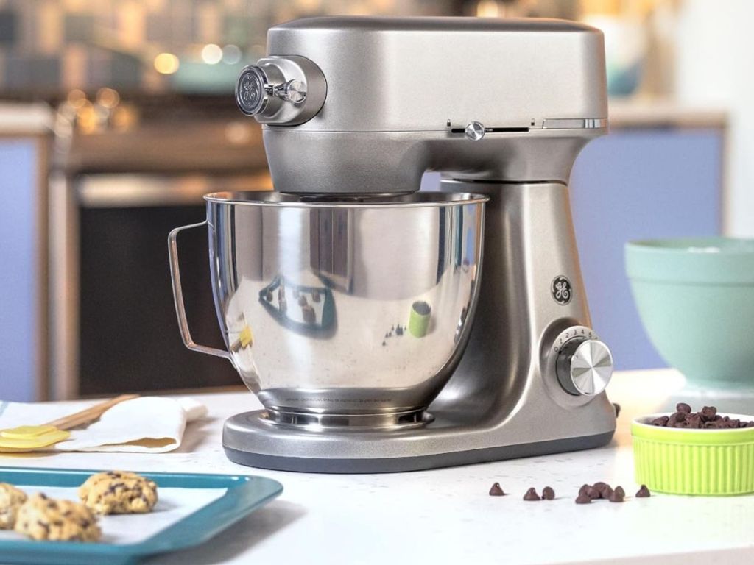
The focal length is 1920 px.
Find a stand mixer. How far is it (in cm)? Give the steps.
Pixel: (407, 258)
Endpoints: (381, 469), (445, 21)
Apparent span = sqrt((445 - 381)^2 + (469 - 21)^2) = 453 px
Real span: about 38.2 cm
Depth = focal length * real span / apparent span = 1920 * 38.2 / 453 = 161.9 cm
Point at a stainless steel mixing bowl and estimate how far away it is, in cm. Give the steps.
Pixel: (341, 301)
Endpoints: (176, 293), (474, 303)
Apparent span = sqrt((474 - 176)^2 + (303 - 293)^2) = 298 px
Real span: about 24.6 cm
Depth = focal length * real span / apparent span = 1920 * 24.6 / 298 = 158.5 cm
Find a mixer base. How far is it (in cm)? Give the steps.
Pixel: (376, 447)
Endpoints: (225, 447), (608, 441)
Apparent span = sqrt((608 - 225)^2 + (447 - 441)^2) = 383 px
Real span: about 31.8 cm
Depth = focal length * real span / apparent span = 1920 * 31.8 / 383 = 159.4 cm
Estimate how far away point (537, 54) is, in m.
1.679
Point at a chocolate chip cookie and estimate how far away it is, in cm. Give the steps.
Pixel: (57, 520)
Endpoints: (18, 513), (99, 527)
Apparent span = sqrt((99 - 18)^2 + (527 - 513)^2) = 82 px
Real span: about 5.7 cm
Depth = focal length * real span / apparent span = 1920 * 5.7 / 82 = 133.5 cm
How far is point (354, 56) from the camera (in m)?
1.600
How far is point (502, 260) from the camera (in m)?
1.723
